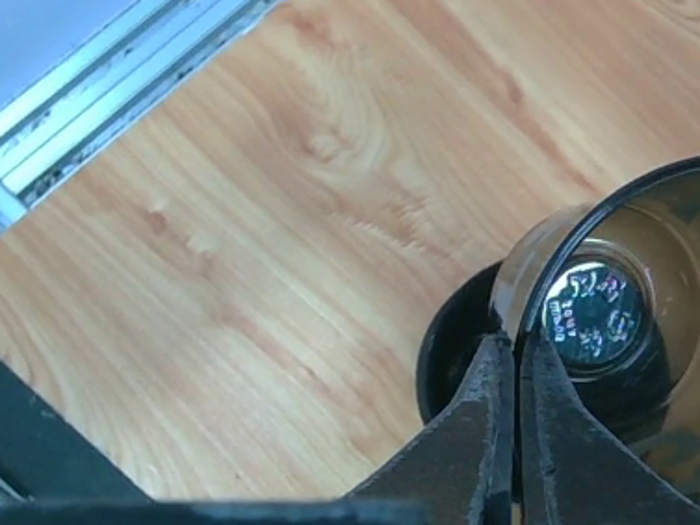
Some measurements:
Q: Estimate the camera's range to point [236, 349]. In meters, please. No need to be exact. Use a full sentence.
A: The depth of point [236, 349] is 0.39 m.
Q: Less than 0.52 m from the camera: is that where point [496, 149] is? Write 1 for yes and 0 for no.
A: 1
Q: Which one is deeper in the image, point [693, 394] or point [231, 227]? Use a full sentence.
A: Out of point [231, 227] and point [693, 394], the one further from the camera is point [231, 227].
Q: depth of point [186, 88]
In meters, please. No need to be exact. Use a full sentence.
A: The camera sees point [186, 88] at a depth of 0.41 m.
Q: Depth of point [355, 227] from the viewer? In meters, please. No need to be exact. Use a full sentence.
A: From where the picture was taken, point [355, 227] is about 0.40 m away.
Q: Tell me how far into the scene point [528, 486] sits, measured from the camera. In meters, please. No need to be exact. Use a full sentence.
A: The distance from the camera to point [528, 486] is 0.08 m.
